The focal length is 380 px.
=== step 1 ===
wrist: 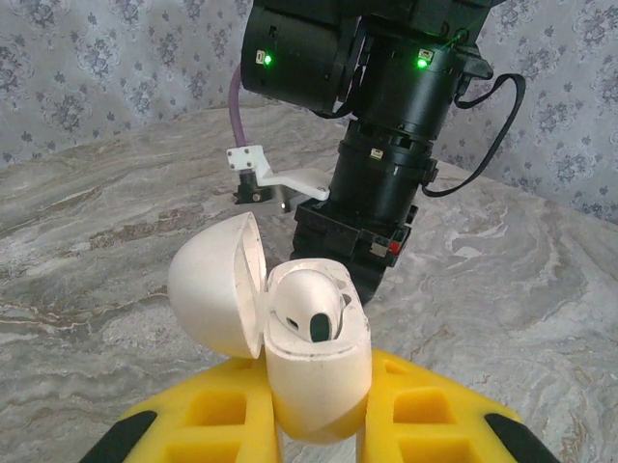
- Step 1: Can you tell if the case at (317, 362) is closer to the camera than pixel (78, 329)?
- Yes.
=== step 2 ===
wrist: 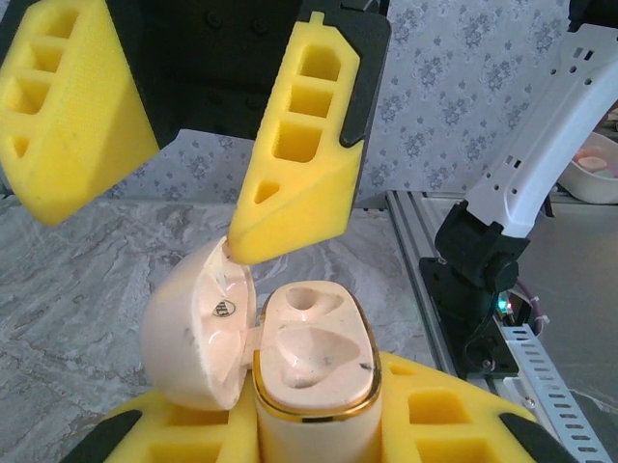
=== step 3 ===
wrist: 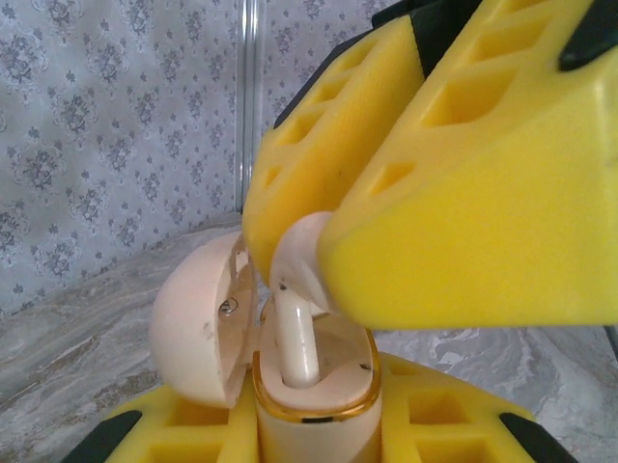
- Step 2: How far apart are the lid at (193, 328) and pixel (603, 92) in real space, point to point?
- 39.8cm.
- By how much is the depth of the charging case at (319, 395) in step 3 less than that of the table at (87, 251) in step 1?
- 29.4cm.
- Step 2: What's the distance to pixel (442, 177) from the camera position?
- 74.1cm.
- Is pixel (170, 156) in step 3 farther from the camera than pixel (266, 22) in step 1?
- Yes.
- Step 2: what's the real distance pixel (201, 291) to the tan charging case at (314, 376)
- 2.4cm.
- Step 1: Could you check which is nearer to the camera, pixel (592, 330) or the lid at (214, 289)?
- The lid at (214, 289).
